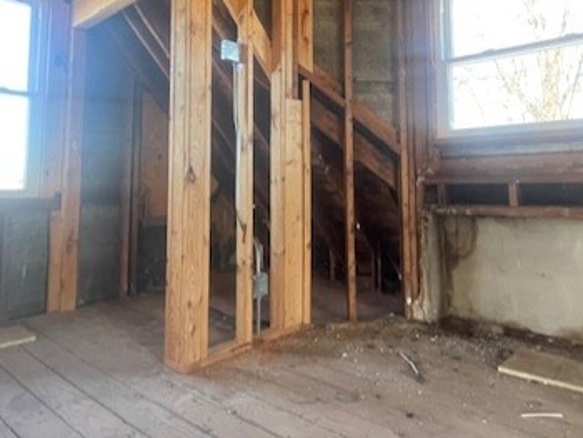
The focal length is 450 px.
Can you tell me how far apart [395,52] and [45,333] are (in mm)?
2885

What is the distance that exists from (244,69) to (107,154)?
5.70ft

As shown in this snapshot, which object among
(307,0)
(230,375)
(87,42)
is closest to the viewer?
(230,375)

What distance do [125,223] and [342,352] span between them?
2.15 m

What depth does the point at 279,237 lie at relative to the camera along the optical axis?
2828mm

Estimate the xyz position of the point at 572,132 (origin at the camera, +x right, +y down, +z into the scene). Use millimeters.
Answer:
(1554, -478, 2281)

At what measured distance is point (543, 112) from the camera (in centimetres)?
240

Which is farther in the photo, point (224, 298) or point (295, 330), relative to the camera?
point (224, 298)

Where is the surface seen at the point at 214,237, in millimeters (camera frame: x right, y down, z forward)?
(-735, 140, 4581)

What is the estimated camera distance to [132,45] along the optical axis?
366 centimetres

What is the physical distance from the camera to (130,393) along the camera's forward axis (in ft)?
7.27

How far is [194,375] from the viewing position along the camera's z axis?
7.83 ft

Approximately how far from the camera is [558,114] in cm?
234

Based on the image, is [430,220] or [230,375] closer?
[230,375]

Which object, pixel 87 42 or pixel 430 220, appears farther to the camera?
pixel 87 42

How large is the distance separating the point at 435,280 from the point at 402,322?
35cm

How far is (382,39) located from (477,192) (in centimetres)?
123

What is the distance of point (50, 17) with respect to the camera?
332cm

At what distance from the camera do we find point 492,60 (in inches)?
101

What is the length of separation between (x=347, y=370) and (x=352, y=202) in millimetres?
1097

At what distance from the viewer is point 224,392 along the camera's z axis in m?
2.19

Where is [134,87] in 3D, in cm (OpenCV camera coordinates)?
(-132, -114, 380)

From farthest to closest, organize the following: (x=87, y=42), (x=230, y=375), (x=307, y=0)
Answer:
(x=87, y=42)
(x=307, y=0)
(x=230, y=375)
